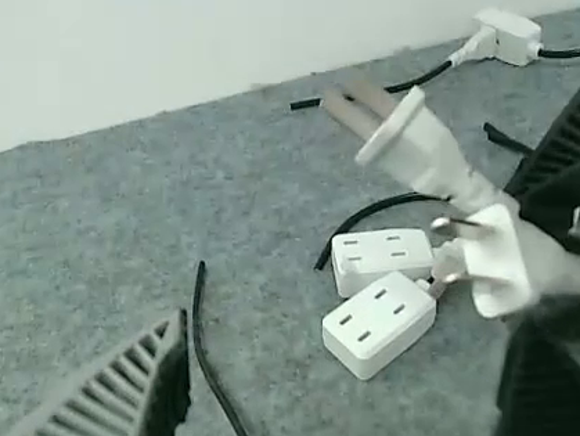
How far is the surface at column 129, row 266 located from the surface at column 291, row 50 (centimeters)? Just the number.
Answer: 22.2
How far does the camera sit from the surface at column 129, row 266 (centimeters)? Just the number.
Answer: 36.6
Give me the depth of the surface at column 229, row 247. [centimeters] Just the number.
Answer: 36.5
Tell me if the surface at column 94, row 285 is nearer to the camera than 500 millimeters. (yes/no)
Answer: Yes
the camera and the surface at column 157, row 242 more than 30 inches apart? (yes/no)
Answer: No
